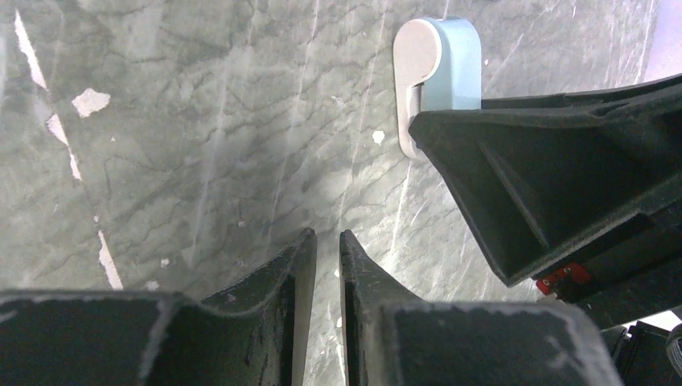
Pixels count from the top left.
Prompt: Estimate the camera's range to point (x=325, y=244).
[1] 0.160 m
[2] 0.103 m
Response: [1] 0.160 m

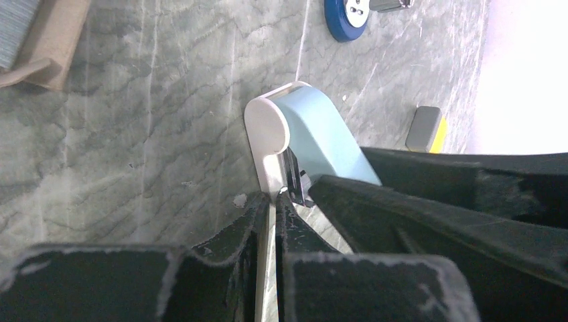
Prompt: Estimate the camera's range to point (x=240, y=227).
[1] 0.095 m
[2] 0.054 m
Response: [1] 0.095 m

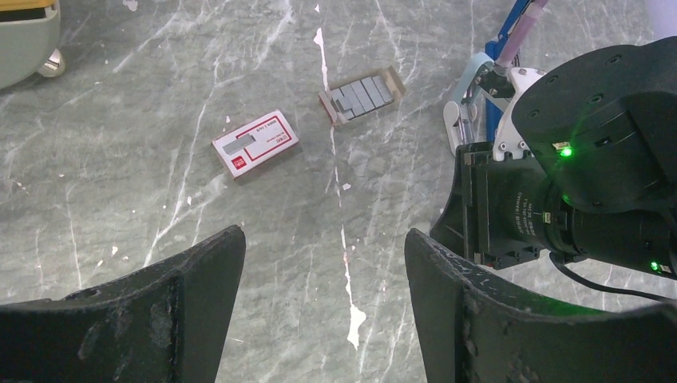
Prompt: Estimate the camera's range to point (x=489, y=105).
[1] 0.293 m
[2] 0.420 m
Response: [2] 0.420 m

